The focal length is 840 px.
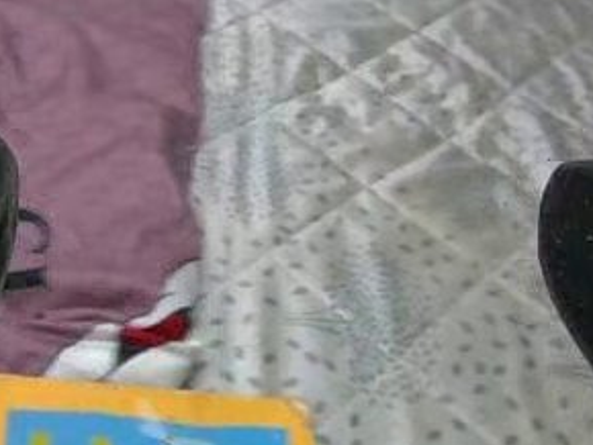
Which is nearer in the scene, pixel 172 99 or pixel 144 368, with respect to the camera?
pixel 144 368

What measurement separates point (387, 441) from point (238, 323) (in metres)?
0.100

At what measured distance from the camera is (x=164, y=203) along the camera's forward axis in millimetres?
474

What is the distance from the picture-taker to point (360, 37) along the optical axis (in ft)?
2.243

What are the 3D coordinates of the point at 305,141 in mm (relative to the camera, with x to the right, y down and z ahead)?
(5, -57, 586)

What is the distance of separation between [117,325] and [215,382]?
63 mm

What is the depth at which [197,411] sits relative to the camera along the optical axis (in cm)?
41.2

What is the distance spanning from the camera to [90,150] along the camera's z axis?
0.494 m

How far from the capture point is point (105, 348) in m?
0.418

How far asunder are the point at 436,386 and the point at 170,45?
0.294m

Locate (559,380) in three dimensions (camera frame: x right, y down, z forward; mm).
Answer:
(147, 88, 496)

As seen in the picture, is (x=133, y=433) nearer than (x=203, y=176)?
Yes

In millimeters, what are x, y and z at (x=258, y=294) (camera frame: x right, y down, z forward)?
(-23, 41, 491)

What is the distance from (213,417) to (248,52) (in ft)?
1.053

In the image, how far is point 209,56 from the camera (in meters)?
0.627

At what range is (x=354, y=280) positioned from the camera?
0.514 m

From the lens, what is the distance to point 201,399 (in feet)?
1.366

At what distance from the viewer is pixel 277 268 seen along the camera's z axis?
507mm

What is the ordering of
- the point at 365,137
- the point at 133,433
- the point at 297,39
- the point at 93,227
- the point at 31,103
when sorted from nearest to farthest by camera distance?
the point at 133,433 < the point at 93,227 < the point at 31,103 < the point at 365,137 < the point at 297,39

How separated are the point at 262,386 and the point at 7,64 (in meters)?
0.266

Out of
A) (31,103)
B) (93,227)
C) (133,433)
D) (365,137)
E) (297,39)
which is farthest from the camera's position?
(297,39)

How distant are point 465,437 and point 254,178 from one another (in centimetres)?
20.4
